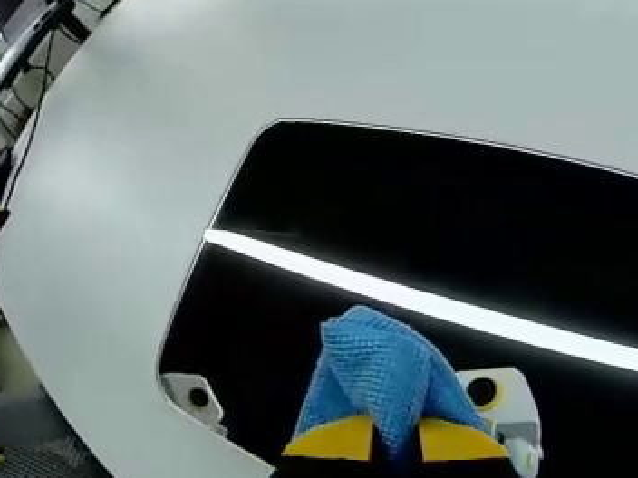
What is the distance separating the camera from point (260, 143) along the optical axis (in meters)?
0.212

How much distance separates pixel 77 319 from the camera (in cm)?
22.9

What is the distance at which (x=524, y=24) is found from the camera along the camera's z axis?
0.187 metres

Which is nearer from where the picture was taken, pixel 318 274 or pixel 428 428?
pixel 428 428

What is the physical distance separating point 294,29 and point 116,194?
183 mm

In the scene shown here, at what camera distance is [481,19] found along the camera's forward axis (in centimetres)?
20.1

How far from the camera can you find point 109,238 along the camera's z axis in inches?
9.60

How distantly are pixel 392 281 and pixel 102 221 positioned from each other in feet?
0.734

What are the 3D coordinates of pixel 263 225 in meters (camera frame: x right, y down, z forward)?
(-0.027, -0.007, 0.187)

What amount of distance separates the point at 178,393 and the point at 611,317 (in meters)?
0.196

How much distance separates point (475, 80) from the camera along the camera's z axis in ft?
0.592

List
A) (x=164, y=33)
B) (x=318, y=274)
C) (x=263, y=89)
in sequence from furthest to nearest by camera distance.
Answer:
(x=164, y=33)
(x=263, y=89)
(x=318, y=274)

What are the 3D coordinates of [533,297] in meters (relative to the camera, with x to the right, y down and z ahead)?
(0.080, 0.022, 0.126)

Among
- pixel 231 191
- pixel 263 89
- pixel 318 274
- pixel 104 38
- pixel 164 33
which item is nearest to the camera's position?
pixel 318 274

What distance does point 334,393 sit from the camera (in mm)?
106

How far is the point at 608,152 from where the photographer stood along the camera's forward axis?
0.137 meters

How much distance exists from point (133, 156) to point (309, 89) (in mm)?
152

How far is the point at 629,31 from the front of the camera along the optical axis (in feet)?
0.516

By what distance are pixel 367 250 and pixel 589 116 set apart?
0.131 m

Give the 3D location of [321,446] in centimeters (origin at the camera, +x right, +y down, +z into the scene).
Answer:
(-0.1, 5.0, 8.3)

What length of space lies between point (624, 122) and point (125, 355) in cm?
30.0

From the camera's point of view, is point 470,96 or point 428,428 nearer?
point 428,428

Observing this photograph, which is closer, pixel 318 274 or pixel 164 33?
pixel 318 274
